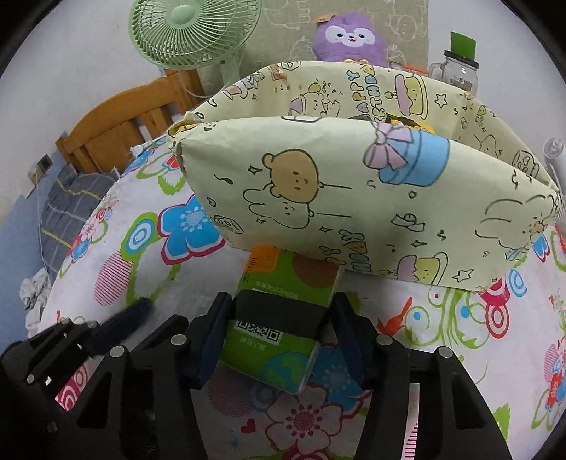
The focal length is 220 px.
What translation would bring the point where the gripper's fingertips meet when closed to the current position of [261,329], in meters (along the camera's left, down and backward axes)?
(0.011, 0.005, 0.031)

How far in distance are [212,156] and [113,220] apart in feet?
0.742

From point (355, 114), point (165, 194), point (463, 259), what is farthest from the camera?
point (165, 194)

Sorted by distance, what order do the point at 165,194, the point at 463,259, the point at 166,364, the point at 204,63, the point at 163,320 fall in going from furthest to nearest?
1. the point at 204,63
2. the point at 165,194
3. the point at 163,320
4. the point at 463,259
5. the point at 166,364

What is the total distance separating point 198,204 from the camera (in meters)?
0.196

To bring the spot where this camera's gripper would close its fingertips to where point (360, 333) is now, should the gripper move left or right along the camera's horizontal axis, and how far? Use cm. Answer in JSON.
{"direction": "right", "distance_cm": 3.2}

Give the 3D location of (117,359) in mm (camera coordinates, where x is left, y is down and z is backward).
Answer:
(61, 44, -55)

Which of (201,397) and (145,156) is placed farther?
(145,156)

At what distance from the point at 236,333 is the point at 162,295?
0.265 feet

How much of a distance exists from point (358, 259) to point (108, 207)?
0.312 m

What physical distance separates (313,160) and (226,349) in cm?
9.4

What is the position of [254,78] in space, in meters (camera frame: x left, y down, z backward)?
(0.020, -0.124, -0.129)

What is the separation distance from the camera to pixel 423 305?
112mm

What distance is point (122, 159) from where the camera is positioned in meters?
0.652

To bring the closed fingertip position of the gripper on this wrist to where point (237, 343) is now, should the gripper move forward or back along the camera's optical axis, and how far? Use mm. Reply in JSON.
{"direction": "back", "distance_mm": 32}

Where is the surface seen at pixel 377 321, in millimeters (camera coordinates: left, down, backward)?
(-57, 46, -114)

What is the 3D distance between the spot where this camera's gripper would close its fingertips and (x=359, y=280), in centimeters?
5.0

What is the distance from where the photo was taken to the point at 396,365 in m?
0.059

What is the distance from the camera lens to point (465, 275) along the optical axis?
93 mm

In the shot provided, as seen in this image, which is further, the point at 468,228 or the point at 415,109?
the point at 415,109

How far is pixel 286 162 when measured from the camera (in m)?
0.068

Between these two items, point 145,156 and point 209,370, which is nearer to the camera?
point 209,370

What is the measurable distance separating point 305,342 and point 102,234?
0.260m

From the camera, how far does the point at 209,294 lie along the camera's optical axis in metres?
0.140

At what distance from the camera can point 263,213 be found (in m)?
0.098

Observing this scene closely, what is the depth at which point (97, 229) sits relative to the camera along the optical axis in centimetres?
20.8

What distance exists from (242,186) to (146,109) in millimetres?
664
